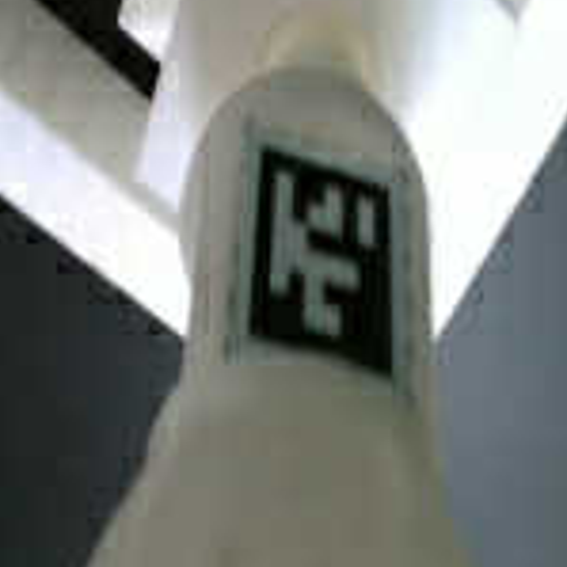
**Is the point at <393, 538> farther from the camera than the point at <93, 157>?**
No

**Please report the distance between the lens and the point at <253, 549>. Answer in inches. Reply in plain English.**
From the lens, the point at <253, 549> is about 2.4 inches away.

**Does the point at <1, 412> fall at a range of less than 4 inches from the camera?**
No

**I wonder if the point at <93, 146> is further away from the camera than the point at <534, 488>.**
No

